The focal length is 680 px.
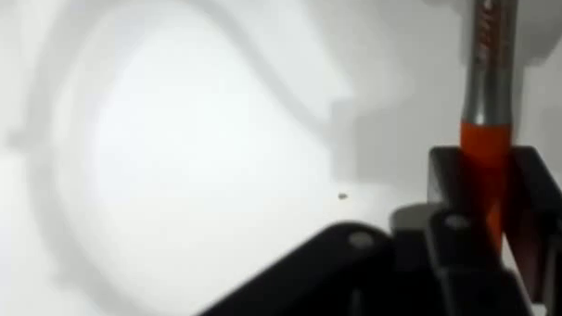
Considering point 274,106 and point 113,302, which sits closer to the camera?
point 274,106

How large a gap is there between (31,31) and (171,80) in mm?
43

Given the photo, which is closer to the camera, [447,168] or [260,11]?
[447,168]

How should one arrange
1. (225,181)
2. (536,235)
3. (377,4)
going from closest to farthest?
(536,235), (377,4), (225,181)

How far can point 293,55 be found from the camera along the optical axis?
0.674ft

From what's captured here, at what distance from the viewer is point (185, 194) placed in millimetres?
228

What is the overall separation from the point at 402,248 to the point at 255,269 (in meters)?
0.115

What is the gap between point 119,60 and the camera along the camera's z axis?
0.212 metres

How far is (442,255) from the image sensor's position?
0.115 metres

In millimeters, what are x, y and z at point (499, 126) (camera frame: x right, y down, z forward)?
(50, -7, 152)

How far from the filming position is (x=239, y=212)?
229mm

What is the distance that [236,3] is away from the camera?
20.1 centimetres

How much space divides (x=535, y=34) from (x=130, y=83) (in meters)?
0.124

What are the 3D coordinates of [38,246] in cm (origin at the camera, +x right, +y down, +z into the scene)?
(-8.0, 2.9, 24.1)

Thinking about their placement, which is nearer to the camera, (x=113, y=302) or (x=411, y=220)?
(x=411, y=220)

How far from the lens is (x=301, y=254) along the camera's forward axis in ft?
0.388

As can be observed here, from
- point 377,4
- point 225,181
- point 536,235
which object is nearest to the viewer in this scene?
point 536,235

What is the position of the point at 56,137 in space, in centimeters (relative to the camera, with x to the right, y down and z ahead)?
(-7.0, -0.7, 22.5)

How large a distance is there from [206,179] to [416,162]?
2.69 inches

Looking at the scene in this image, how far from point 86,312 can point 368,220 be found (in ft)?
0.343

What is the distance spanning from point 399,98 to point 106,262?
0.374ft

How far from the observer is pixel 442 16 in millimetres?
196

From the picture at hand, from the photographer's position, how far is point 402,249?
12.7cm
